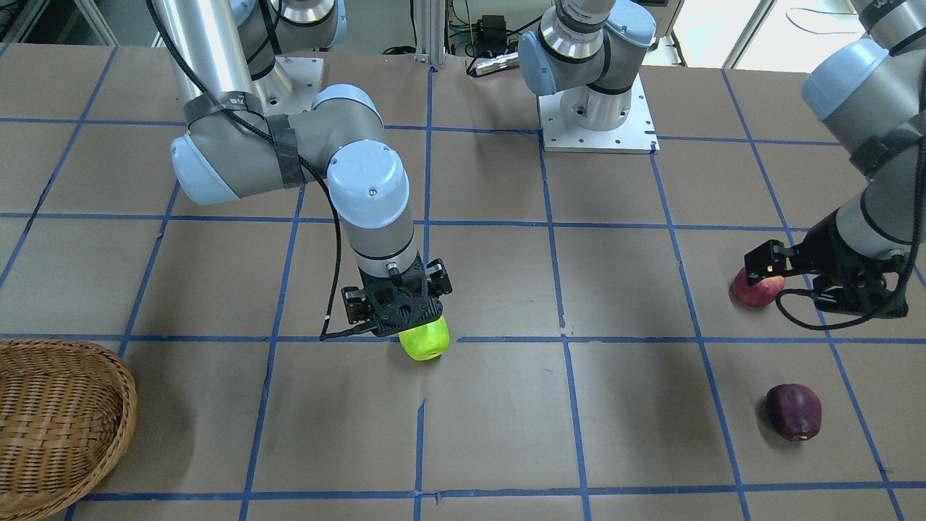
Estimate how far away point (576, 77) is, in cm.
92.6
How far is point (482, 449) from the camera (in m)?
0.769
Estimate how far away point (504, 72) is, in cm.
117.4
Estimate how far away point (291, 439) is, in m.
0.765
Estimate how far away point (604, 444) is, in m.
0.781
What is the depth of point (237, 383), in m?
0.800
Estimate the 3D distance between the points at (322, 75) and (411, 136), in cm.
27.1
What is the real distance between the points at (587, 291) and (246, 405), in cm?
60.0
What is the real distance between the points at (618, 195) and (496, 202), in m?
0.253
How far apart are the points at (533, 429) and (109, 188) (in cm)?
91.5
